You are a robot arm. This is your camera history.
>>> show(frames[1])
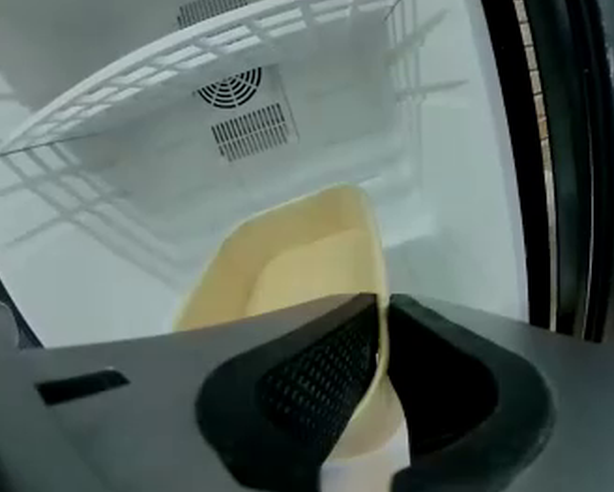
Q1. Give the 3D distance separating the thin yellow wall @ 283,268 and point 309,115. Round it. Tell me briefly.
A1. Approximately 20 centimetres.

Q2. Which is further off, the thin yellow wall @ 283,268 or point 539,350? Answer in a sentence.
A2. It's the thin yellow wall @ 283,268.

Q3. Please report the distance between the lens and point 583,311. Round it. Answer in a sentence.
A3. It's roughly 12 centimetres from the lens.

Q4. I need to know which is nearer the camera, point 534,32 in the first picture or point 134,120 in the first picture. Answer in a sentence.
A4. Point 534,32 in the first picture is closest.

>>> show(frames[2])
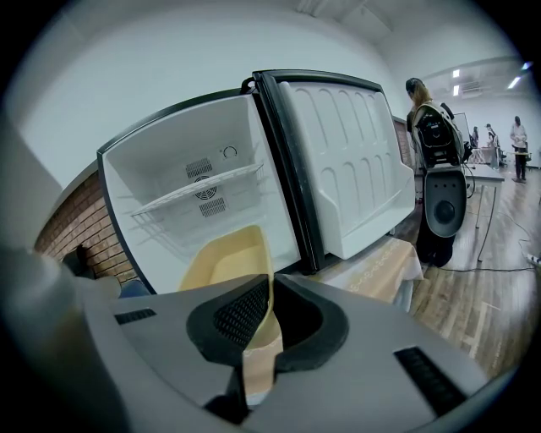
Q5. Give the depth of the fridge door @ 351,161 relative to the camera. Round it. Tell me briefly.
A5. 26 centimetres, roughly.

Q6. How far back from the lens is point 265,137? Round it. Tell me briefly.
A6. About 25 centimetres.

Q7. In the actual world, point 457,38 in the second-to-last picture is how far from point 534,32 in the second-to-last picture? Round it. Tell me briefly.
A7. Best guess: 5 centimetres.

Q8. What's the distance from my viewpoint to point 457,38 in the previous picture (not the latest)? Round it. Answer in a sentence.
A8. I'd say 11 centimetres.

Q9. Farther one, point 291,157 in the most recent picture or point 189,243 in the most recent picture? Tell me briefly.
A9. Point 189,243 in the most recent picture, I'd say.

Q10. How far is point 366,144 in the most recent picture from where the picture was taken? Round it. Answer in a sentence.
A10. I'd estimate 26 centimetres.

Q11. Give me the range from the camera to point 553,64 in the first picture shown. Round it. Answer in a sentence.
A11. I'd estimate 7 centimetres.

